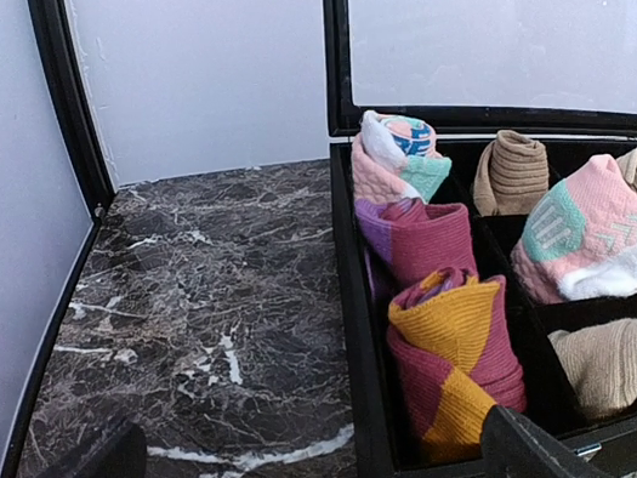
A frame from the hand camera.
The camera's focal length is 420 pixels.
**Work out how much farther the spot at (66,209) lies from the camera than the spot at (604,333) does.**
about 8.7 inches

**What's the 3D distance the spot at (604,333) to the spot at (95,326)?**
about 12.1 inches

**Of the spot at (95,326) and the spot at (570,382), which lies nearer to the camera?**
the spot at (570,382)

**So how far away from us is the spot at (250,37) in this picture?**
about 15.3 inches

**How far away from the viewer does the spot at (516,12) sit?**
about 11.9 inches

